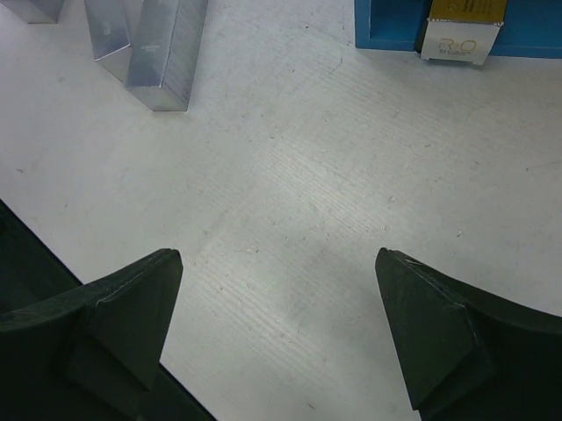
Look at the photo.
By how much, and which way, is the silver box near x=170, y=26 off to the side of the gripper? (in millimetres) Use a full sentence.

Taken left-right from the claw, the silver box near x=170, y=26 is located 90 millimetres left.

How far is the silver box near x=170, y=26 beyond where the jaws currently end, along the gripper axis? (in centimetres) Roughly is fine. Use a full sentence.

Along the tool axis, the silver box near x=170, y=26 sits beyond the tool tip by 23 centimetres.

